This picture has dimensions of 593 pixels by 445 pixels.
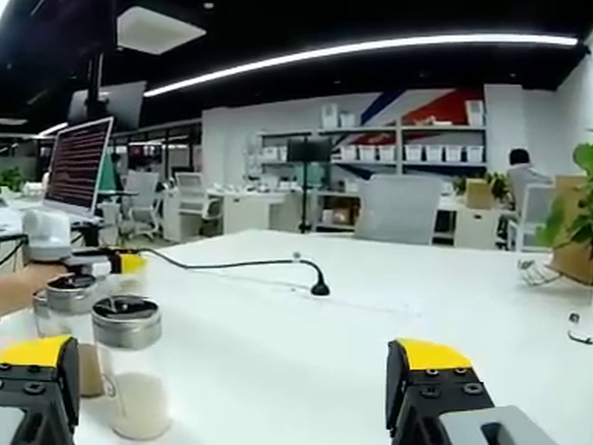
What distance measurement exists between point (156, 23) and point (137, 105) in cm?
151.5

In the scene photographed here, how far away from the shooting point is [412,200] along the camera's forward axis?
60.69 inches

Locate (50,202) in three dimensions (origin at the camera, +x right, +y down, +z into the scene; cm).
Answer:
(-72.1, -4.8, 76.0)

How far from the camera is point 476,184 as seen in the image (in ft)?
8.89

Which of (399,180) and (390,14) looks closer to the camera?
(399,180)

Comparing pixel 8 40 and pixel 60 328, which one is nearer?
pixel 60 328

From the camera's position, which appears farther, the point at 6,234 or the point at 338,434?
the point at 6,234

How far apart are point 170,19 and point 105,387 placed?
3.32 m

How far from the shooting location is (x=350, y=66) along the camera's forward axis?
4.87m

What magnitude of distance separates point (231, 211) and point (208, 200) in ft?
1.08

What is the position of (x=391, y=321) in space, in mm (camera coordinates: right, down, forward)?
(161, 162, 505)

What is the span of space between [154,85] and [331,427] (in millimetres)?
5308

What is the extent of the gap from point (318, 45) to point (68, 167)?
3946mm

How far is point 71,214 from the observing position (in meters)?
0.67

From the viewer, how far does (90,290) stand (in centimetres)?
24.7

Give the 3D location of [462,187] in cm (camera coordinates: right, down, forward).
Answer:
(194.4, -36.2, 340.3)

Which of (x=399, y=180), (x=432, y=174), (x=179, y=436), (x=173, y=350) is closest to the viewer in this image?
(x=179, y=436)

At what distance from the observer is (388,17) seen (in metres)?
3.08

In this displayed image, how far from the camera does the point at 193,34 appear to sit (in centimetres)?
299.3

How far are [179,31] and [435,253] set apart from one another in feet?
10.73

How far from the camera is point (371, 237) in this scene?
1705mm

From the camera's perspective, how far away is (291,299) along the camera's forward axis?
605 millimetres

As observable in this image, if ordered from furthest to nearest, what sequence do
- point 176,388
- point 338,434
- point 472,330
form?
point 472,330
point 176,388
point 338,434
